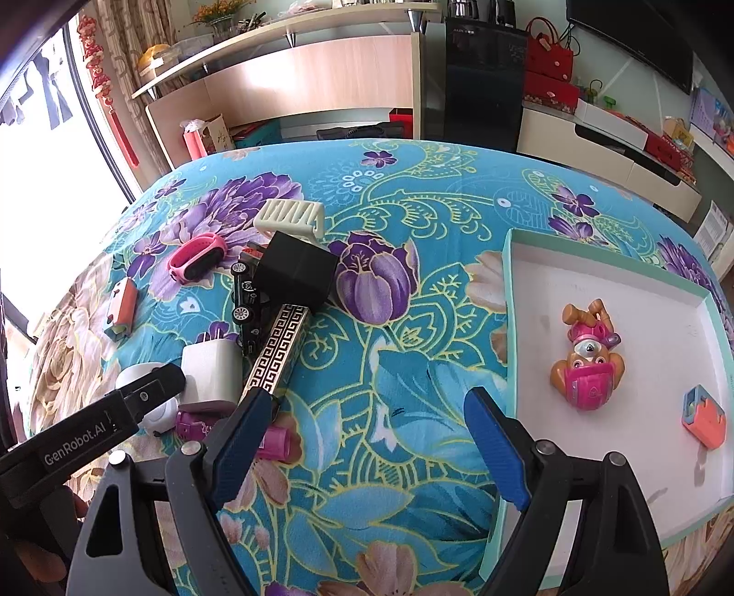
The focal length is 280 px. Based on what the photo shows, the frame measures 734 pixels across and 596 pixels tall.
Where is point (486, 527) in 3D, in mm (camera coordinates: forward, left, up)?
(108, -64, -113)

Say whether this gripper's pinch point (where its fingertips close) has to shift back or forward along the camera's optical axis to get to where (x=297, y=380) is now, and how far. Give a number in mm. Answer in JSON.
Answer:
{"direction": "forward", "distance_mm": 41}

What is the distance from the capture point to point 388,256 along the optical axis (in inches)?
8.81

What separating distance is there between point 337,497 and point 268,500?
0.132ft

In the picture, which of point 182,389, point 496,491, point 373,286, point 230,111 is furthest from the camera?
point 230,111

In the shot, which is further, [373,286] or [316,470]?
[373,286]

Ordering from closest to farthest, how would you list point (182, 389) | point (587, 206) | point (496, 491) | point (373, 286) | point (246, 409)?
1. point (246, 409)
2. point (496, 491)
3. point (182, 389)
4. point (373, 286)
5. point (587, 206)

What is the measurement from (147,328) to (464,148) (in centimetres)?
42.6

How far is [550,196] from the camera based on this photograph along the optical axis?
251 mm

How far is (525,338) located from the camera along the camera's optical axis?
0.547ft

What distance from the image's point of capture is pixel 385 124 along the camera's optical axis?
1.11 meters

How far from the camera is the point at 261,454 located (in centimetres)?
13.8

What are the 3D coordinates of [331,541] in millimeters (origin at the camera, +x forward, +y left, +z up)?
(111, 18, -118)

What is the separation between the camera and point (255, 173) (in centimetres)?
33.4

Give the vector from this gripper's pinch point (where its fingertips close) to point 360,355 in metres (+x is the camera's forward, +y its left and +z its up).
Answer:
(0.046, 0.004, 0.012)

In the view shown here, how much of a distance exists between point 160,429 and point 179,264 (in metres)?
0.17

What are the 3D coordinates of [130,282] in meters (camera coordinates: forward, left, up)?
(0.224, 0.254, 0.035)

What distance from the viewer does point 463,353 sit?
16.9 cm

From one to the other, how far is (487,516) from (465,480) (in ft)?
0.09

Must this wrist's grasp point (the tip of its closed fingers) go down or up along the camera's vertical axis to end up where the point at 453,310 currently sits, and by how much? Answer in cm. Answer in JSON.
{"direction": "up", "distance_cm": 4.0}

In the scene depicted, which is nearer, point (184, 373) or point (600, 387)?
point (600, 387)

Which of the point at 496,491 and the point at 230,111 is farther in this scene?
the point at 230,111

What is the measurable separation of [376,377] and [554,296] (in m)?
0.15

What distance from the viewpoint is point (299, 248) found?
18.6cm

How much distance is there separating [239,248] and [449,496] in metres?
0.26

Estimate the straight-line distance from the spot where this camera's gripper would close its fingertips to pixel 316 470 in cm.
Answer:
5.7

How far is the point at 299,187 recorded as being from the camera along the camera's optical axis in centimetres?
29.4
